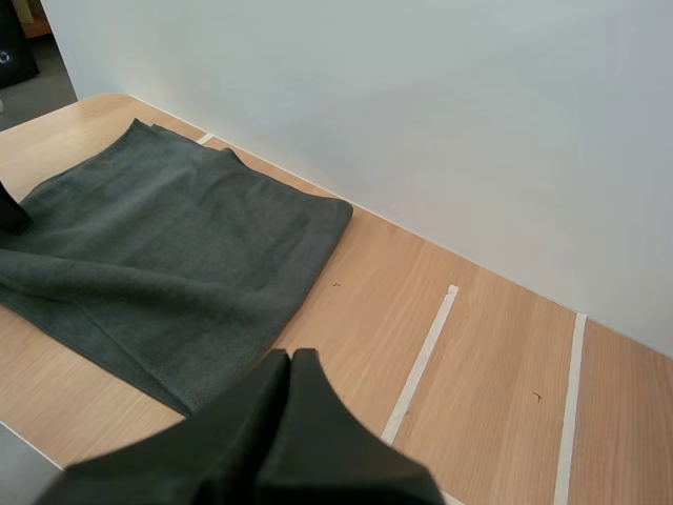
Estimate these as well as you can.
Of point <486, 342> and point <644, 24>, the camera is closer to point <644, 24>.
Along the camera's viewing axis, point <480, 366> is 45.4cm out.
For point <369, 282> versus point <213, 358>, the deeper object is point <369, 282>.
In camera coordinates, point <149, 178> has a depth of 56.5cm.
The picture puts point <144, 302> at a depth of 43.1cm.
